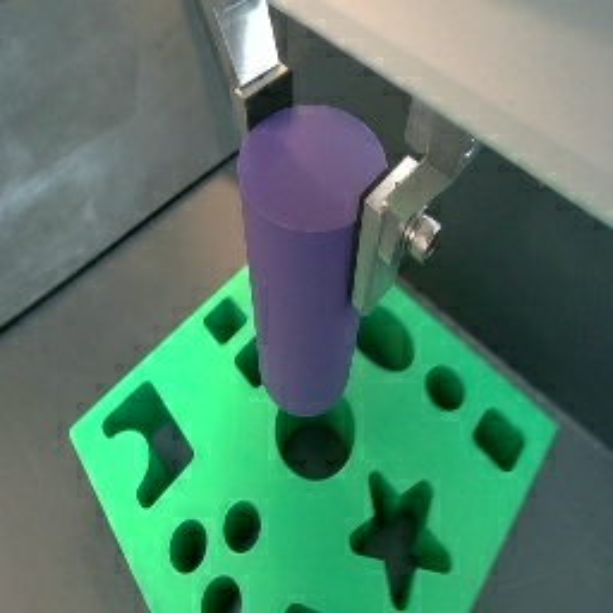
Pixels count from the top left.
Guess how far the spot at (422, 231) is from the lens.
10.8 cm.
What's the camera's distance to the board at pixel (168, 408)?
25.6 cm or so.
Would the spot at (460, 197) be more than 18 cm from the camera in this shot? Return a boolean.
True
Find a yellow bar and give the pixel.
This photo doesn't show any yellow bar.
